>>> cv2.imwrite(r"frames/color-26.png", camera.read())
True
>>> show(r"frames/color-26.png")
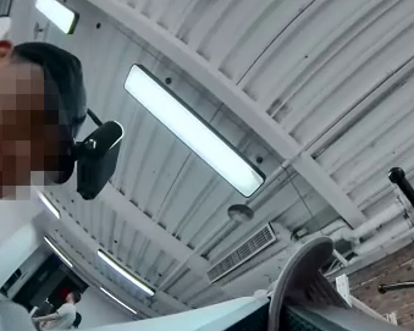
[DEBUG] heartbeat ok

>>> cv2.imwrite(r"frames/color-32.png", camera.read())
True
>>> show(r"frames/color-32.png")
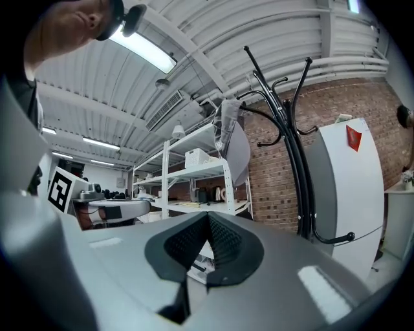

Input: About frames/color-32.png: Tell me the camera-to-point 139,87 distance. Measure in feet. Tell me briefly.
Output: I'd estimate 3.9 feet.
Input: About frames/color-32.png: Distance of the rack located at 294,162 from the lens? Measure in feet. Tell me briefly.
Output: The camera is 0.7 feet from the rack located at 294,162.
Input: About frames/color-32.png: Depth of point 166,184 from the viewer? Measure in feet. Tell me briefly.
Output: 4.2 feet or so.
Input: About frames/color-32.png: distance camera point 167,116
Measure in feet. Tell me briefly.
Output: 5.6 feet or so.
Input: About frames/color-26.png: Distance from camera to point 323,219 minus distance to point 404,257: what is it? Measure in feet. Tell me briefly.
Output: Around 2.3 feet deeper.
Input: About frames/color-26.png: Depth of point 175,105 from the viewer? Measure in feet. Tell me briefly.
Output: Somewhere near 4.0 feet.
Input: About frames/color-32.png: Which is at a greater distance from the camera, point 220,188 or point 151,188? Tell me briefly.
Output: It would be point 151,188.
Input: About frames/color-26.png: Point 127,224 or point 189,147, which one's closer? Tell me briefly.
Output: Point 189,147 is closest.
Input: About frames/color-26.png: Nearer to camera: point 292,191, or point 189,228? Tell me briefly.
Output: It's point 292,191.
